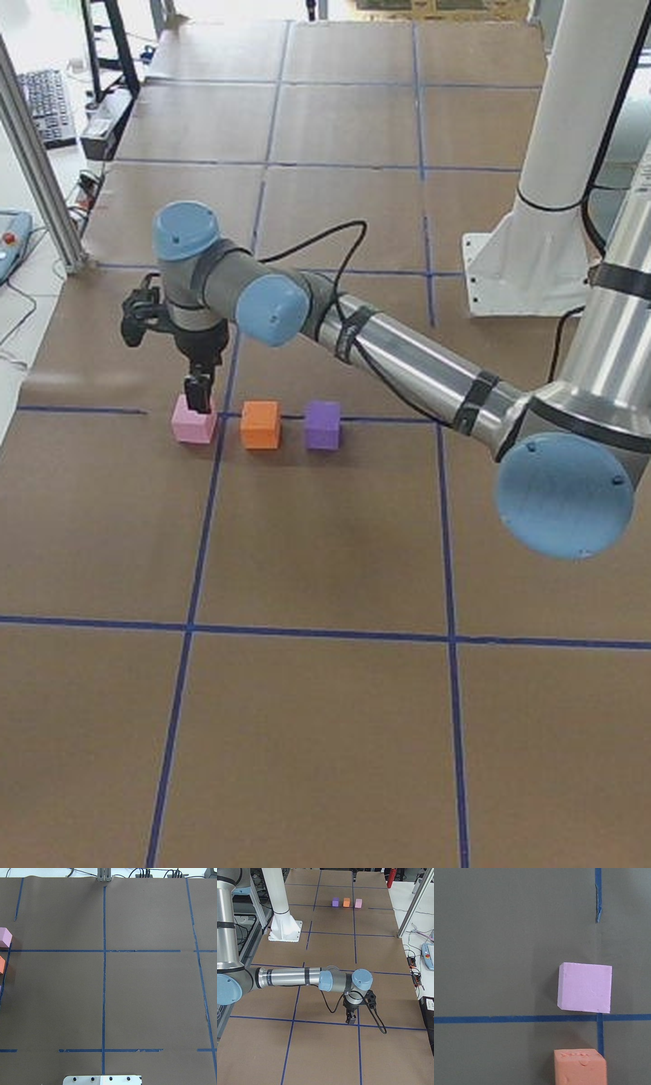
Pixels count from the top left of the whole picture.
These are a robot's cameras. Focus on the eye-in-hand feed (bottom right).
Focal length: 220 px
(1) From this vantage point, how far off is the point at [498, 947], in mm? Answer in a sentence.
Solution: From the viewpoint of this photo, the point at [498, 947] is 338 mm away.
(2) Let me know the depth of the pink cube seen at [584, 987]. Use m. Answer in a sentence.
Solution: Seen from the camera, the pink cube seen at [584, 987] lies at a depth of 0.281 m.
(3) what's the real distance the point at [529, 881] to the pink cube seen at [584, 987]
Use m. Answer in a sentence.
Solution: The estimated distance from the pink cube seen at [584, 987] to the point at [529, 881] is 0.185 m.
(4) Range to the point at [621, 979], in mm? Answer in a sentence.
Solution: The range from the camera to the point at [621, 979] is 343 mm.
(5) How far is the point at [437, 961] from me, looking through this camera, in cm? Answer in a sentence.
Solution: The z-distance from the camera to the point at [437, 961] is 33.3 cm.
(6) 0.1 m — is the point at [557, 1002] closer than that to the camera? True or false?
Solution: false
